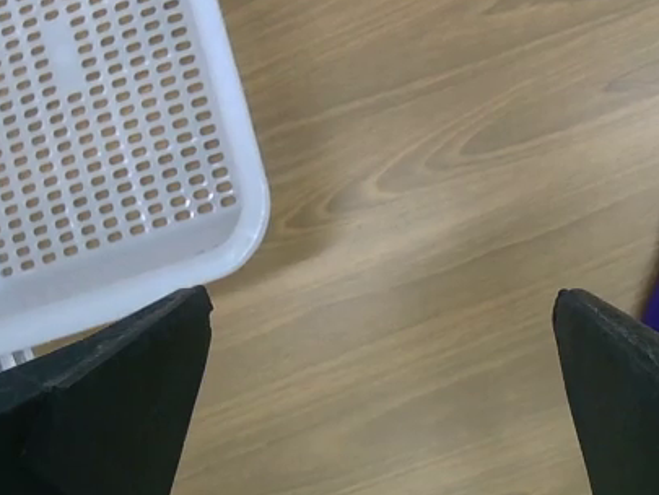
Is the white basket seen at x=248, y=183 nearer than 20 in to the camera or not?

yes

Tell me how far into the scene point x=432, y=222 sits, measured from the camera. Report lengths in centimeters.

The depth is 39.6 cm.

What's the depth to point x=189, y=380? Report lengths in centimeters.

The depth is 14.6 cm.

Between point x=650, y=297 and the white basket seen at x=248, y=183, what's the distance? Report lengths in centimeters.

approx 24.9 cm

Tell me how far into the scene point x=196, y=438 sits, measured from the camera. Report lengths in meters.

Close to 0.428 m.

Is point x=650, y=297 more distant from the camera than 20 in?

no

